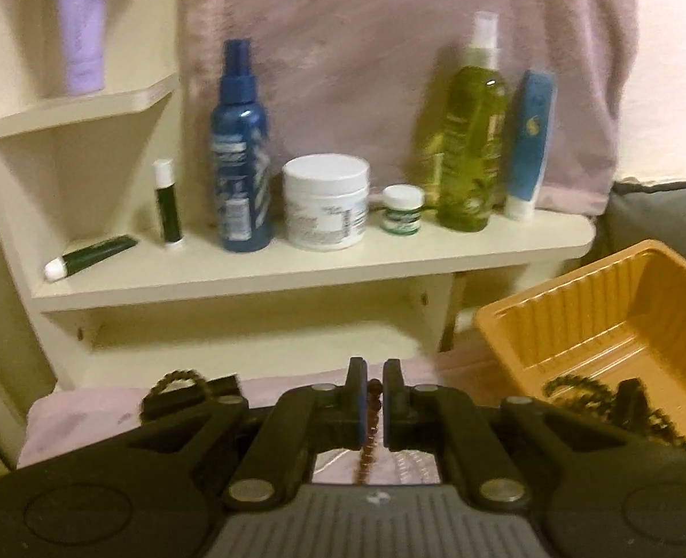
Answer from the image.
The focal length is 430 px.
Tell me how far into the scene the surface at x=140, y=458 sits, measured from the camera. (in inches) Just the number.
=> 2.6
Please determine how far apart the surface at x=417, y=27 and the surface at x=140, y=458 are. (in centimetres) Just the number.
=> 32.5
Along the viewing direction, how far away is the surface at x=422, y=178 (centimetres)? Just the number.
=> 35.7
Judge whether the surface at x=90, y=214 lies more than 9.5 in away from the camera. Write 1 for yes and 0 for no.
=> 1
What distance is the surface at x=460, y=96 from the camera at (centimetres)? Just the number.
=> 29.3
